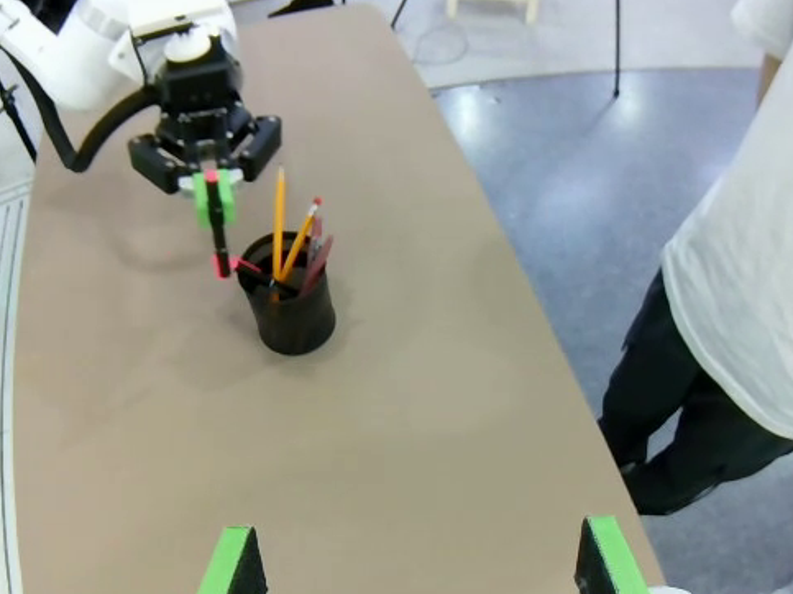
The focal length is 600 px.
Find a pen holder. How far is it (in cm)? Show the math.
Pixel: (296, 320)
Endpoints: (252, 307), (326, 279)
Size in the image = √((326 - 252)² + (307 - 279)²) = 79 px
Actual size ≈ 7.3 cm
Distance from the camera = focal length × actual size / size in the image = 600 × 7.3 / 79 = 55.4 cm
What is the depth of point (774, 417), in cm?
65.5
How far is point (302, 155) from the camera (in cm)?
73.7
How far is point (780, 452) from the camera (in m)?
0.731
